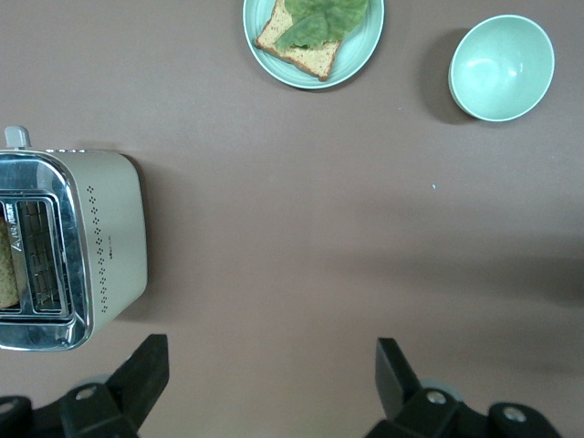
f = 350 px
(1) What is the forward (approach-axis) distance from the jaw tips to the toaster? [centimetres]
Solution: 25.6
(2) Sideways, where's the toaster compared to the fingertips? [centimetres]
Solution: 25.4 to the left
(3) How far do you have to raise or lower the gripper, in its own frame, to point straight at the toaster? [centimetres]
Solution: 0.9 up
